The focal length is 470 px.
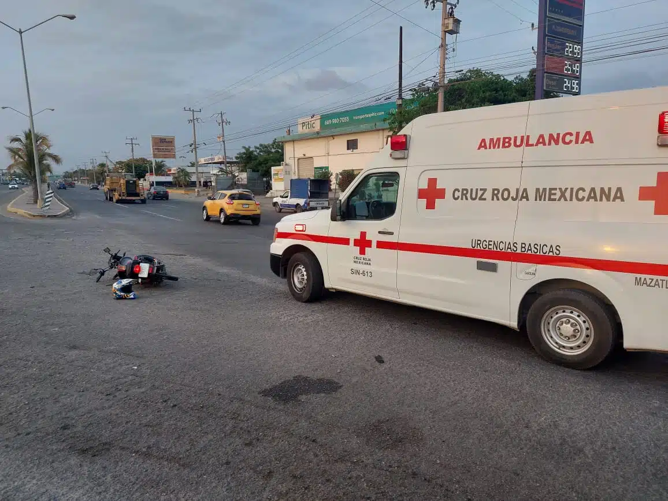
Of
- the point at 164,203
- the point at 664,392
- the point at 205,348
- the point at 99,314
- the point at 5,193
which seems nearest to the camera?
the point at 664,392

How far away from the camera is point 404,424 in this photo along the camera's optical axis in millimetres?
3621

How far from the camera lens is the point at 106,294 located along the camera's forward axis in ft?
25.4

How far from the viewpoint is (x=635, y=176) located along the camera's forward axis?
4.32m

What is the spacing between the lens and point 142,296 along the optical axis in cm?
765

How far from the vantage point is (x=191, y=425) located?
140 inches

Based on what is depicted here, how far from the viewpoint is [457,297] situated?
5.41 meters

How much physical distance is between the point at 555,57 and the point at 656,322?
22.6 metres

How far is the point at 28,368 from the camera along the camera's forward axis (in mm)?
4633

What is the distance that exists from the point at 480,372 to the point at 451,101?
3326cm

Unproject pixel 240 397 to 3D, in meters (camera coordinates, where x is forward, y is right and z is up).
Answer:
(4.05, -0.81, -1.26)

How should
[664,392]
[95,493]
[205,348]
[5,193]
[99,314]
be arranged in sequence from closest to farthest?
[95,493]
[664,392]
[205,348]
[99,314]
[5,193]

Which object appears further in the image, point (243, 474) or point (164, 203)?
point (164, 203)

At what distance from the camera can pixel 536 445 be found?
3338mm

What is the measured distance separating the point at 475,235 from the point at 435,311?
1.97 m

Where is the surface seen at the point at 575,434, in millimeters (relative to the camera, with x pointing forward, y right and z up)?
(3486, 1785, -1364)

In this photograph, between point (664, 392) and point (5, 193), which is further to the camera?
point (5, 193)

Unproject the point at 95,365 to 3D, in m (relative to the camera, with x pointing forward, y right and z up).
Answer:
(4.73, -2.40, -1.15)

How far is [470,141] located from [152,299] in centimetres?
531

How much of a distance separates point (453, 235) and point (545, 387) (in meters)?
1.88

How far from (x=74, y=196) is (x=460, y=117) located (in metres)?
61.9

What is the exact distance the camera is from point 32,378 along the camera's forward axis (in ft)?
14.5

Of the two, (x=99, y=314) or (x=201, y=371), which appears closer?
(x=201, y=371)
